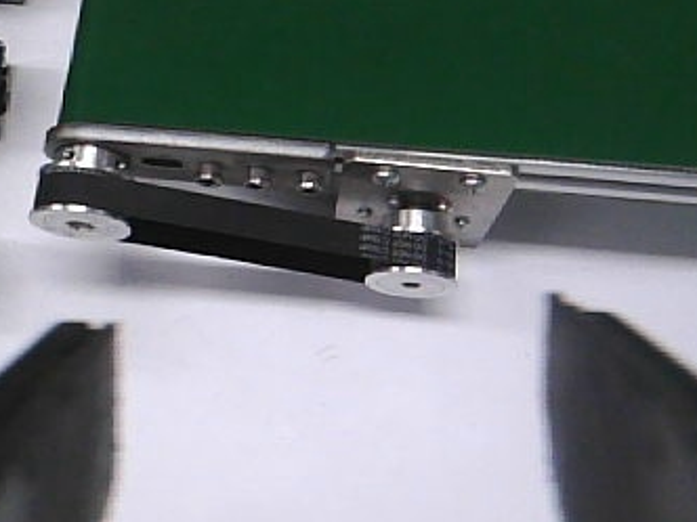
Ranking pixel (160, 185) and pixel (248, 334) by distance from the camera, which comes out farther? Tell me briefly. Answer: Pixel (248, 334), I'd say.
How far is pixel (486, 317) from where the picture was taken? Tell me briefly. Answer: Looks like 0.343 m.
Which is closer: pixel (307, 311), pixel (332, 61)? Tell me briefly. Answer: Closer: pixel (332, 61)
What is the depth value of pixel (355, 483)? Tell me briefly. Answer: About 0.329 m from the camera.
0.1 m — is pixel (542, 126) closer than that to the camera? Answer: No.
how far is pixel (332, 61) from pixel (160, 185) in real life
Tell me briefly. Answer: Close to 0.060 m.
